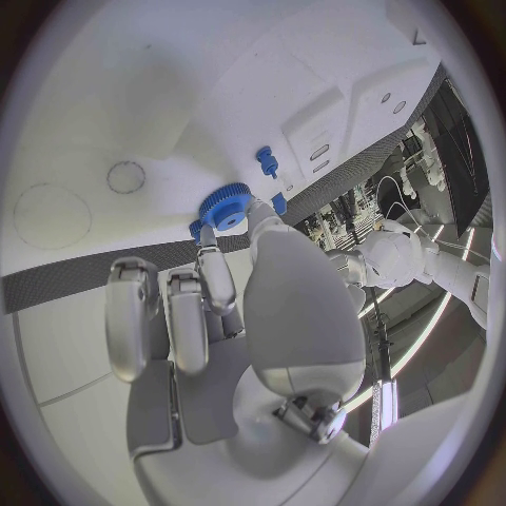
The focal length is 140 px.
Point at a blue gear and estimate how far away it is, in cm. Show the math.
Pixel: (224, 210)
Opposite edges: (203, 223), (250, 191)
Size in the image = √((250 - 203)² + (223 - 191)²) = 57 px
Physical size ≈ 5.6 cm
Distance from the camera = focal length × physical size / size in the image = 140 × 5.6 / 57 = 13.8 cm
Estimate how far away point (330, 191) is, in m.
0.36
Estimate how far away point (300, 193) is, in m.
0.27
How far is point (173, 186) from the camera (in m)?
0.09
